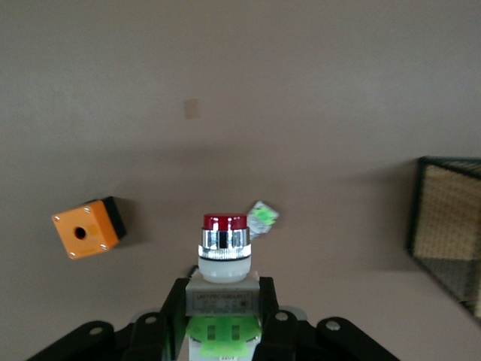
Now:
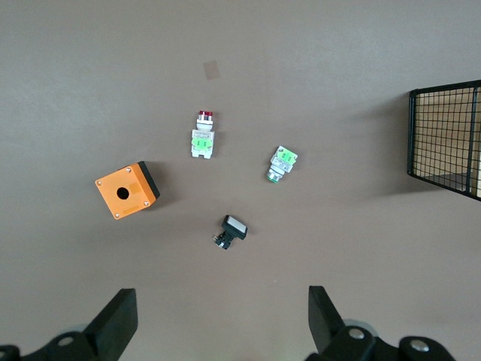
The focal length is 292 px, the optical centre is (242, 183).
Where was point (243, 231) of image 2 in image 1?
hidden
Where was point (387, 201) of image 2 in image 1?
[378, 277]
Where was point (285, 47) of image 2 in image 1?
[276, 92]
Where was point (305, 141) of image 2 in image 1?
[289, 199]
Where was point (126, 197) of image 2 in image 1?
[83, 237]
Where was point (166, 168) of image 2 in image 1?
[135, 206]
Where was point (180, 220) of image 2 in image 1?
[145, 263]
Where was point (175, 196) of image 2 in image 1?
[142, 237]
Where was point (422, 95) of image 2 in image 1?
[430, 166]
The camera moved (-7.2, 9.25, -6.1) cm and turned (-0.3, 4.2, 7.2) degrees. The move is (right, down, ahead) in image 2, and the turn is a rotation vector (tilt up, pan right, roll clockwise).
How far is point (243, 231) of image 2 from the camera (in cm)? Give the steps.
Same point in image 1: hidden, so can't triangulate
Depth ≈ 55.3 cm
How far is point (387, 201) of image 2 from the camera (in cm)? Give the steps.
Same point in image 1: (378, 277)
Lens distortion: small
With the camera's turn undone = (378, 277) rotated by (0.3, -4.2, -7.2) degrees = (363, 256)
Shift in y = 256 - 201 = 55 px
Pixels from centre = 256 - 183 = 73 px
Depth = (focal length * move down - pixels from centre * move ahead) / shift = (292 * 9.25 - 73 * (-6.1)) / 55 = (2701 - (-445.3)) / 55 = 3146.3 / 55 = 57.2 cm
